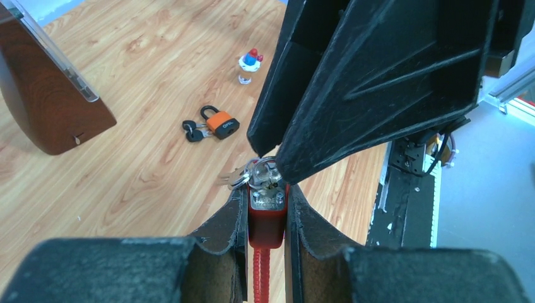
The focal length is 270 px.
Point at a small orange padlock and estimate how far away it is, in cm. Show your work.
Pixel: (223, 125)
Edge pixels: (209, 129), (225, 112)
Apparent size = sqrt((225 - 209)^2 + (129 - 112)^2) = 23 px
Physical size ≈ 4.3 cm
Depth = focal length * physical size / apparent size = 270 * 4.3 / 23 = 50.5 cm
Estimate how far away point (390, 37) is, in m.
0.088
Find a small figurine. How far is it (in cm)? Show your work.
Pixel: (250, 62)
Edge pixels: (238, 60), (256, 71)
Apparent size = sqrt((256 - 238)^2 + (71 - 60)^2) = 21 px
Physical size ≈ 4.0 cm
Depth = focal length * physical size / apparent size = 270 * 4.0 / 21 = 51.4 cm
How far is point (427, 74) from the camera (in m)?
0.104
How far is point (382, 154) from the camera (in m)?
0.560
